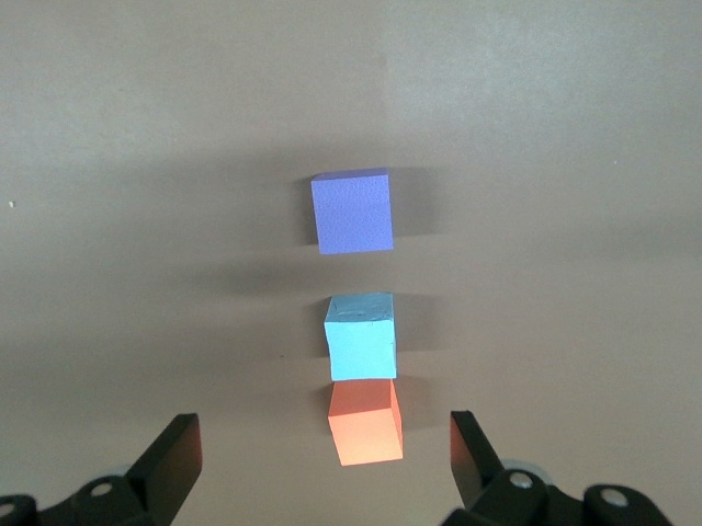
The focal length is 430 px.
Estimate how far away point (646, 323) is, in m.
0.412
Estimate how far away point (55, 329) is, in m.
0.465
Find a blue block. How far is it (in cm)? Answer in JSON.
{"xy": [361, 336], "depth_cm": 37.1}
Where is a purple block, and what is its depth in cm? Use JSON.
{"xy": [351, 212], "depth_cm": 33.1}
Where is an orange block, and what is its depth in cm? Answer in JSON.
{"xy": [368, 437], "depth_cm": 40.5}
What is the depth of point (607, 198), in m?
0.376
